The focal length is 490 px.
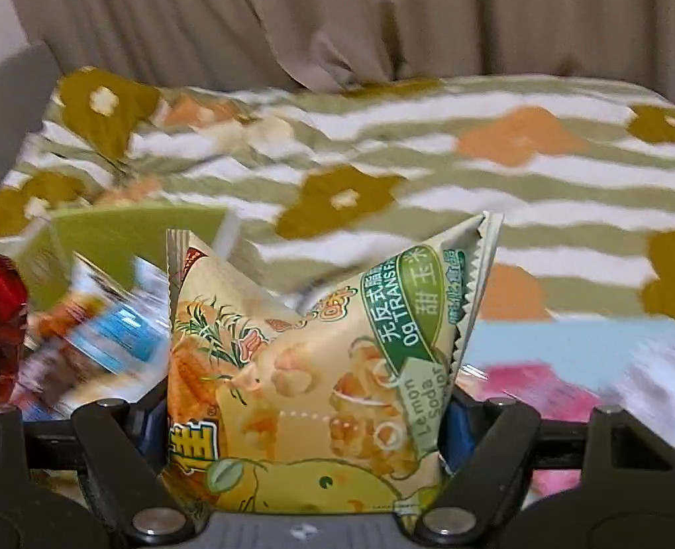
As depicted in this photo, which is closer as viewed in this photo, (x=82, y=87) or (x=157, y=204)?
(x=157, y=204)

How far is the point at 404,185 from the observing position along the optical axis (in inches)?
36.18

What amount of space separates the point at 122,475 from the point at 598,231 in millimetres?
830

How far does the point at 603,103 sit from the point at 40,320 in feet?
3.884

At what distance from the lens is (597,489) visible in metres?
0.059

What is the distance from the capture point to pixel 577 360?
38.7 cm

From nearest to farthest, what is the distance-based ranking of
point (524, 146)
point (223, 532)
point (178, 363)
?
point (223, 532), point (178, 363), point (524, 146)

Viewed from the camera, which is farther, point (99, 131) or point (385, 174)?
point (99, 131)

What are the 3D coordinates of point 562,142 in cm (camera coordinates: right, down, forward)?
(47.2, -26.8, 92.6)

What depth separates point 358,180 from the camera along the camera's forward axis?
0.975m

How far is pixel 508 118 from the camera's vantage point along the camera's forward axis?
101.4cm

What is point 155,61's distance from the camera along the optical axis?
4.916ft

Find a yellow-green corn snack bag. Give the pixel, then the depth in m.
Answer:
(314, 375), 0.105 m

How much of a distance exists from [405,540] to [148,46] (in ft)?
5.709

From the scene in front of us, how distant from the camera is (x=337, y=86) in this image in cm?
129.1

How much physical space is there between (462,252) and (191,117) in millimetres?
1290

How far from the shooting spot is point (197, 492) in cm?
10.0

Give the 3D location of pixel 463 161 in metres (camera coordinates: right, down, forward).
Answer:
(0.252, -0.223, 0.945)
